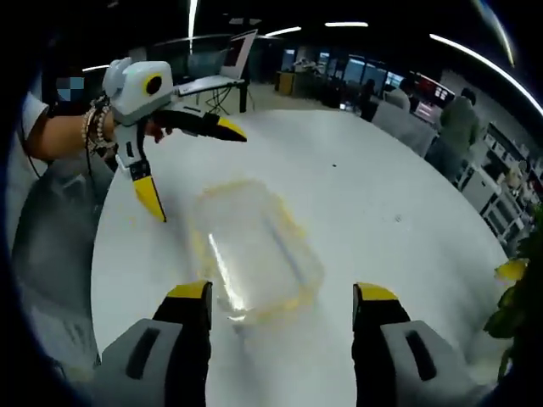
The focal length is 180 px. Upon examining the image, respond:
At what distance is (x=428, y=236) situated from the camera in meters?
0.298

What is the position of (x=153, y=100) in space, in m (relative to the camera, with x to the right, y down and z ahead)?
(-0.143, -0.121, 0.141)

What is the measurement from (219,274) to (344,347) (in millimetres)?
189

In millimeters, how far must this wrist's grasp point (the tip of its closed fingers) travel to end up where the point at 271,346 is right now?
111

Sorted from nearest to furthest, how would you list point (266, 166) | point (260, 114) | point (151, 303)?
point (151, 303) < point (266, 166) < point (260, 114)

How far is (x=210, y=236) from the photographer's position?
0.260 m

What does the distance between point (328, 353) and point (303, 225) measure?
0.199 metres

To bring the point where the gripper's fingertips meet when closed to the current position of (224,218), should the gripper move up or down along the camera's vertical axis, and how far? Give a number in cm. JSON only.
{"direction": "up", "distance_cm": 3.6}

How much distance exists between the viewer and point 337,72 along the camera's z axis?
12.326 ft

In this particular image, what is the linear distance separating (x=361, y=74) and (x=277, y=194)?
16.959ft

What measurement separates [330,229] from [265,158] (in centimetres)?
23.8

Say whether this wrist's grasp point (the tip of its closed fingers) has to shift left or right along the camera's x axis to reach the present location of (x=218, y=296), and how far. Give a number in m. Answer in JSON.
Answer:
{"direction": "left", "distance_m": 0.087}

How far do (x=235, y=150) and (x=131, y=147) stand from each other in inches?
12.66

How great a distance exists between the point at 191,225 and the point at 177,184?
123mm

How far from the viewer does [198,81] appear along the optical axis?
64.6 cm

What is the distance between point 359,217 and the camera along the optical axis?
1.048 feet

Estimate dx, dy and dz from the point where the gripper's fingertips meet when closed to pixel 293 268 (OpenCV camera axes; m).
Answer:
(0.009, 0.030, 0.110)

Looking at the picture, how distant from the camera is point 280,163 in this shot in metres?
0.420

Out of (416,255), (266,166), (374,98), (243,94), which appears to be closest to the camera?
(416,255)

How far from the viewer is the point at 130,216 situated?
0.261 m

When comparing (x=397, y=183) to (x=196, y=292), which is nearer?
(x=196, y=292)

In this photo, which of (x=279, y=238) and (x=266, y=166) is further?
(x=266, y=166)

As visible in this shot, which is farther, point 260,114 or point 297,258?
point 260,114

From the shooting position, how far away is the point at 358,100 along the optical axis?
3784 millimetres

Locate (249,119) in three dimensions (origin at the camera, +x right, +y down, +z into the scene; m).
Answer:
(-0.116, -0.335, 0.633)

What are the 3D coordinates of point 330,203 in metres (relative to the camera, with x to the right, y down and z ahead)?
(0.099, -0.006, 0.339)

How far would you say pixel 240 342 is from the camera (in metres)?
0.159
